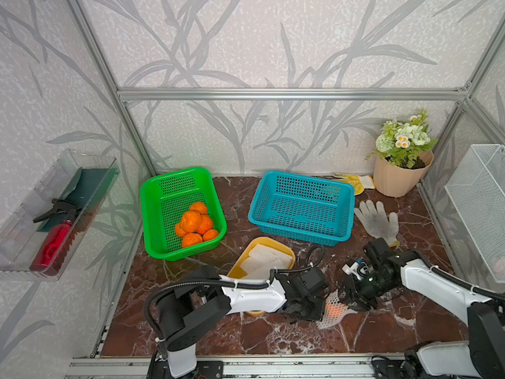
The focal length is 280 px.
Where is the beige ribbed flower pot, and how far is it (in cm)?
(391, 179), 107.5 cm
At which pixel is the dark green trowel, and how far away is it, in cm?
(94, 185), 70.0 cm
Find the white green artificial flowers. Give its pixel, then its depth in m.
(405, 143), 0.883 m
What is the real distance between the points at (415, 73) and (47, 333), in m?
1.30
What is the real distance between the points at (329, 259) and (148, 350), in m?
0.62
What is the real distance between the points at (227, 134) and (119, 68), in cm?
40.6
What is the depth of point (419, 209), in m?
1.13
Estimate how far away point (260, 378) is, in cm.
76.3
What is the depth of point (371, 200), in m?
1.14
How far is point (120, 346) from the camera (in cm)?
80.5
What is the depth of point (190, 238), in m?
0.95
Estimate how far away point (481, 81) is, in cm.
90.9
